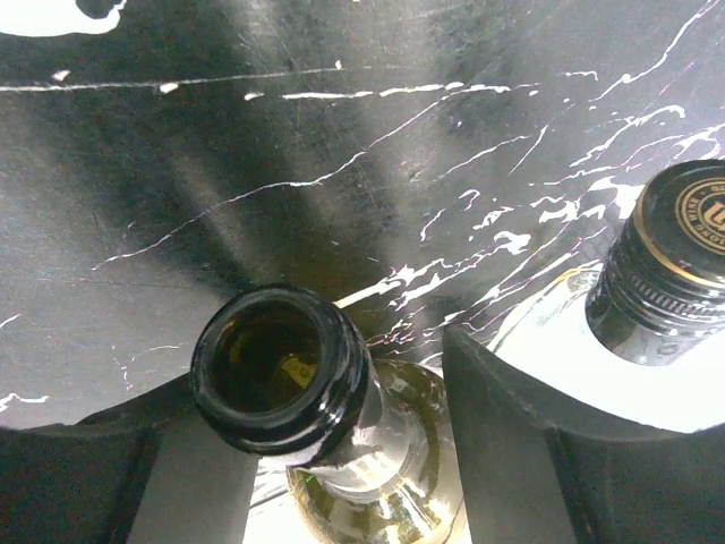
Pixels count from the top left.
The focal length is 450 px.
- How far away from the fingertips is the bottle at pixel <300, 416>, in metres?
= 0.078
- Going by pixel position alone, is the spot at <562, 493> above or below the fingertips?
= below
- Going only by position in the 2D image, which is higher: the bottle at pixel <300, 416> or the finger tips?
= the finger tips
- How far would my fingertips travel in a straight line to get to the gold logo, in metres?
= 0.099
